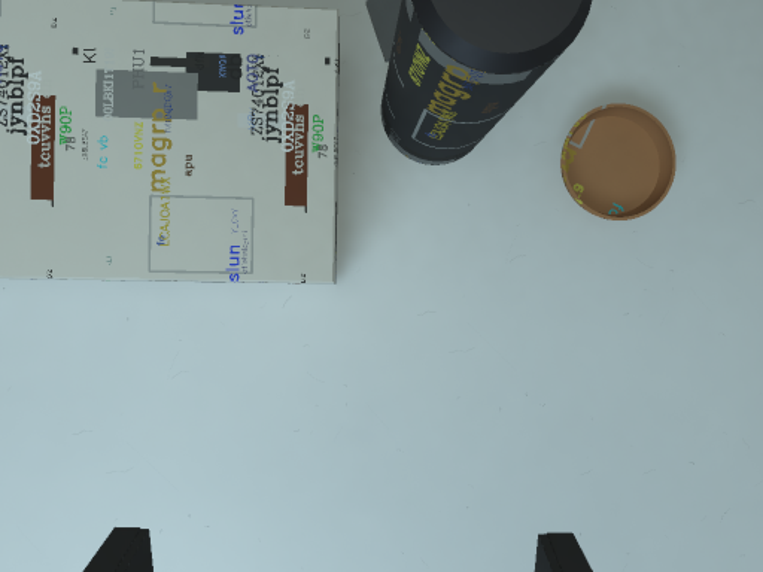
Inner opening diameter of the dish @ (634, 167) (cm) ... 5.4 centimeters
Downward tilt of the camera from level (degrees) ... 86 degrees
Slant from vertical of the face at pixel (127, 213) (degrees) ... 90 degrees
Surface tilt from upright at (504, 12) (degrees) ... 90 degrees
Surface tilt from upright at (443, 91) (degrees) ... 0 degrees
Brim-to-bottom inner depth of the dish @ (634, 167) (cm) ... 0.8 centimeters
